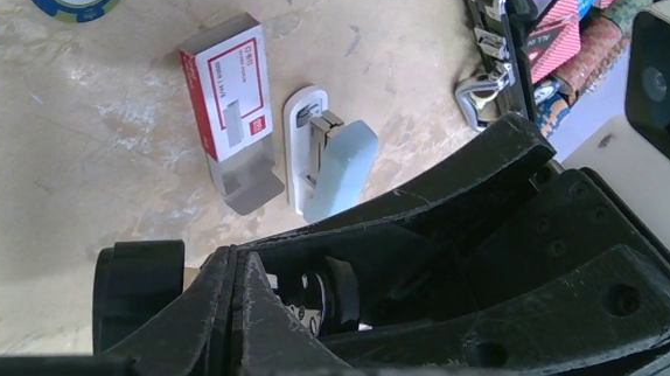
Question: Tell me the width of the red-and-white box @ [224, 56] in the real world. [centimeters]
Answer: 4.0 centimeters

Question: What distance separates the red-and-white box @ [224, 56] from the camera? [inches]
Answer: 8.9 inches

